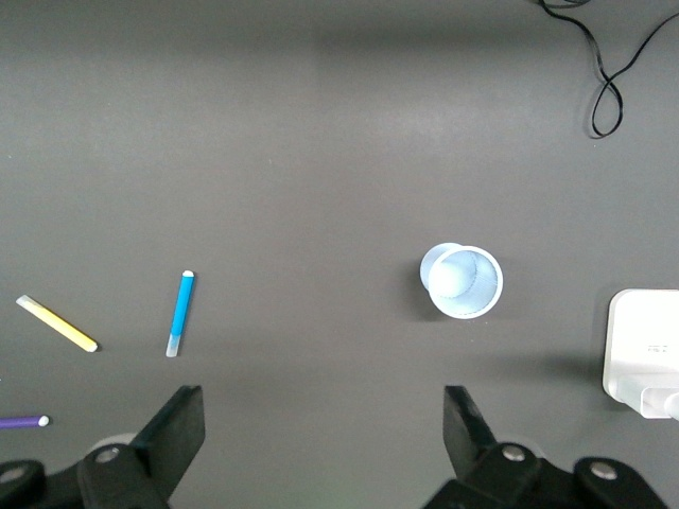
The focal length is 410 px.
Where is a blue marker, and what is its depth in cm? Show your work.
Location: (187, 278)
Opposite edges: (171, 356), (189, 271)
Size in pixels = sqrt((189 - 171)^2 + (356 - 271)^2) = 87 px
Real size ≈ 13.5 cm
Distance from the camera = focal length * real size / size in pixels = 410 * 13.5 / 87 = 63.6 cm
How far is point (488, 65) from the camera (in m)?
0.557
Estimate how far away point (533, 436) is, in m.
0.622
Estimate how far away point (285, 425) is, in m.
0.631
